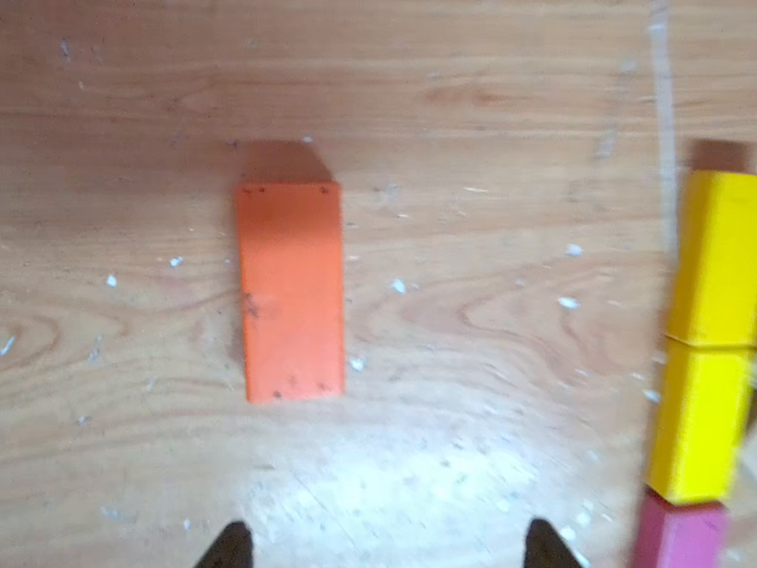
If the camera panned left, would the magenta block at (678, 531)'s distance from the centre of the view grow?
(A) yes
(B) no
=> (A) yes
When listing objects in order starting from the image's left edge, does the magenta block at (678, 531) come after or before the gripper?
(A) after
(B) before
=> (A) after
